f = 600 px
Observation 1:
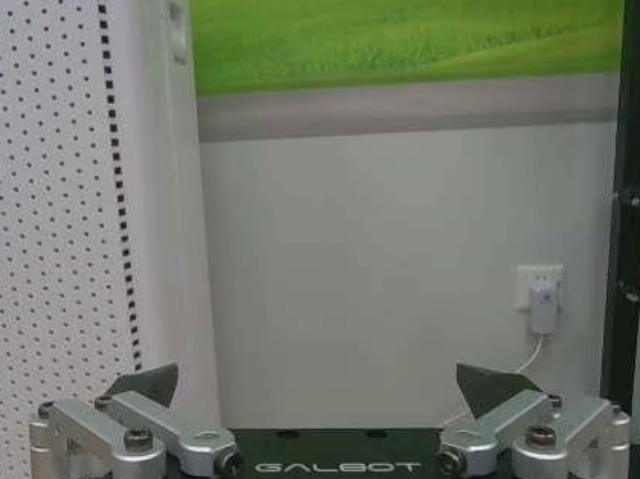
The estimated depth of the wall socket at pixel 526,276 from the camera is 45 inches.
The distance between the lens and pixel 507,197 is 44 inches.
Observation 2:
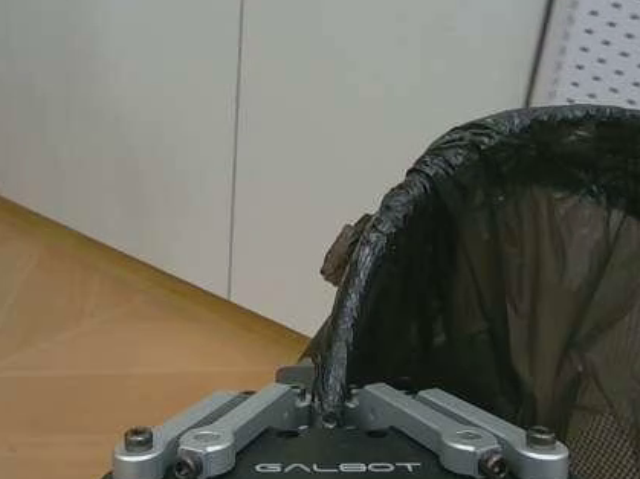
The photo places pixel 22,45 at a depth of 42 inches.
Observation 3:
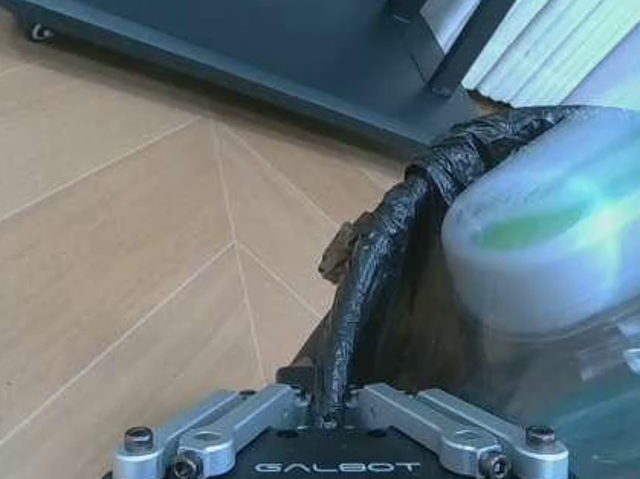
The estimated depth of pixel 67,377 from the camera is 15 inches.
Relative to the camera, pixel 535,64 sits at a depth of 46 inches.
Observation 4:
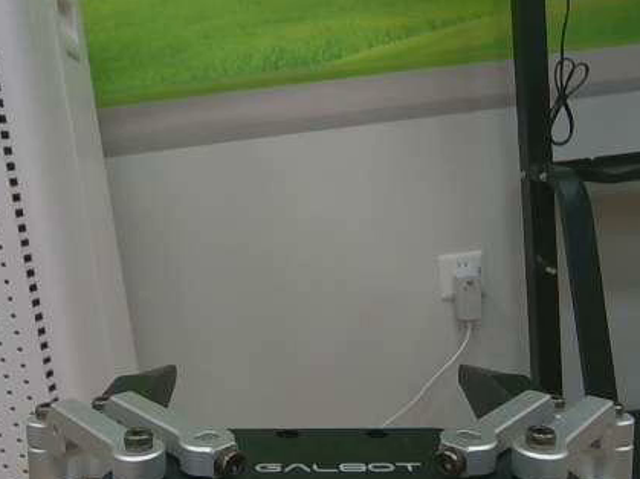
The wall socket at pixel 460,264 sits 45 inches from the camera.
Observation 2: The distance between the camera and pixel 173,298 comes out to 43 inches.
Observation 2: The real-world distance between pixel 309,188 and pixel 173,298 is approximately 16 inches.
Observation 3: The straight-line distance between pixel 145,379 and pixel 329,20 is 22 inches.
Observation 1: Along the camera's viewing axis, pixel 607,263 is 44 inches out.
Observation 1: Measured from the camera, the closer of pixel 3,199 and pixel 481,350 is pixel 3,199.
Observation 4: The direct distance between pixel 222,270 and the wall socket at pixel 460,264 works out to 17 inches.
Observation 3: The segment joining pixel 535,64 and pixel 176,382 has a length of 39 inches.
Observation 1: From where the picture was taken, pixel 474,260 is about 45 inches away.
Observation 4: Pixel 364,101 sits 42 inches from the camera.
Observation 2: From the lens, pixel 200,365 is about 36 inches away.
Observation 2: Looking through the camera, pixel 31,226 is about 51 inches away.
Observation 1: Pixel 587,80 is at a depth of 42 inches.
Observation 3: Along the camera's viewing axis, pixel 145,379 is 16 inches out.
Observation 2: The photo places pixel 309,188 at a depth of 32 inches.
